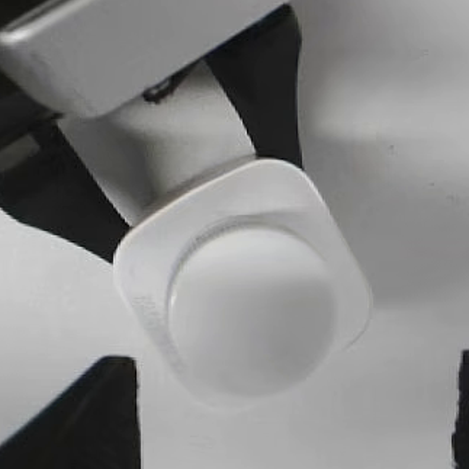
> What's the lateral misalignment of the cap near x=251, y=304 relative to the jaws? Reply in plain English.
Should be 0.011 m to the left.
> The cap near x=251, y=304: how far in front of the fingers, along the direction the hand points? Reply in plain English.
About 0.040 m.
